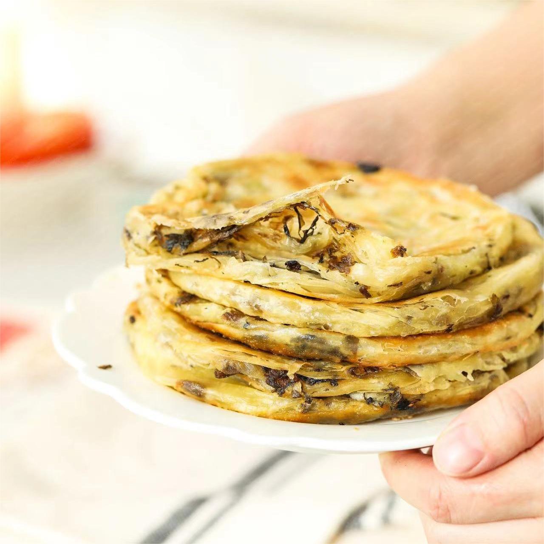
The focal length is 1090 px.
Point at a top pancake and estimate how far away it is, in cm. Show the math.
Position in the image: (319, 230)
Opposite edges: (126, 222), (510, 238)
Span in pixels = sqrt((510 - 126)^2 + (238 - 222)^2) = 384 px
Real span ≈ 12.4 cm
Depth = focal length * real span / span in pixels = 1090 * 12.4 / 384 = 35.2 cm
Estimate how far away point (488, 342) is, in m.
0.35
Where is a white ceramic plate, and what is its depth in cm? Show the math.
Position in the image: (177, 411)
Opposite edges: (56, 329), (431, 443)
Span in pixels = sqrt((431 - 56)^2 + (443 - 329)^2) = 392 px
Real span ≈ 12.4 cm
Depth = focal length * real span / span in pixels = 1090 * 12.4 / 392 = 34.5 cm
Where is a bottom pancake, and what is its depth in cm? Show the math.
Position in the image: (301, 389)
Opposite edges: (138, 360), (523, 370)
Span in pixels = sqrt((523 - 138)^2 + (370 - 360)^2) = 385 px
Real span ≈ 12.2 cm
Depth = focal length * real span / span in pixels = 1090 * 12.2 / 385 = 34.5 cm
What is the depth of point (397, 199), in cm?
41.6
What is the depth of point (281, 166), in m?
0.43
